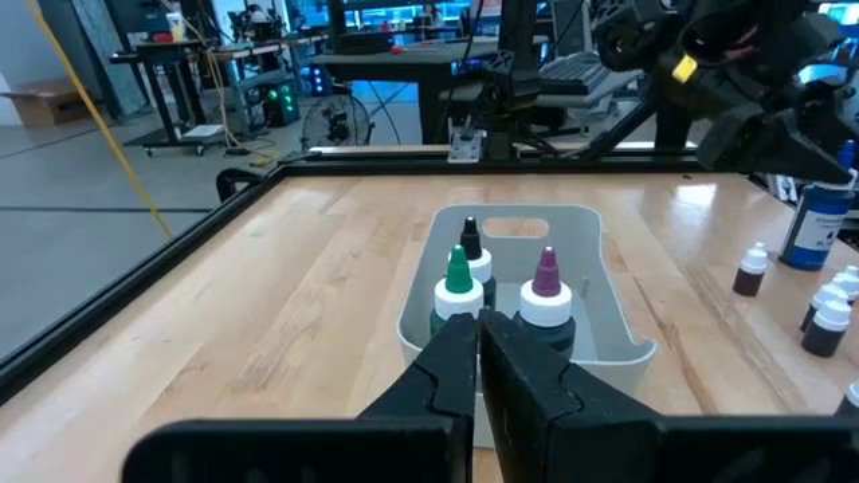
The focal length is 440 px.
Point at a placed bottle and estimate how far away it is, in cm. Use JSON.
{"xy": [544, 315], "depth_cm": 23.6}
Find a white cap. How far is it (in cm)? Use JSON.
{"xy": [753, 263], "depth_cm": 37.8}
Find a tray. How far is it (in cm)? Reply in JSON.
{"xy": [573, 235], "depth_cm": 37.6}
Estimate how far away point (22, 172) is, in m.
3.539
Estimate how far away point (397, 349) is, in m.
0.351
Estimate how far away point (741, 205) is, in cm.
55.6
